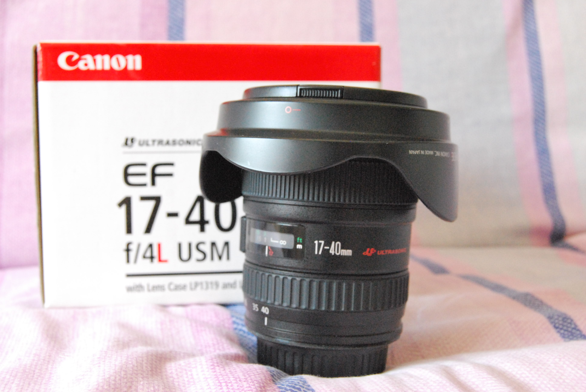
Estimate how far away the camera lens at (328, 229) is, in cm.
33.8
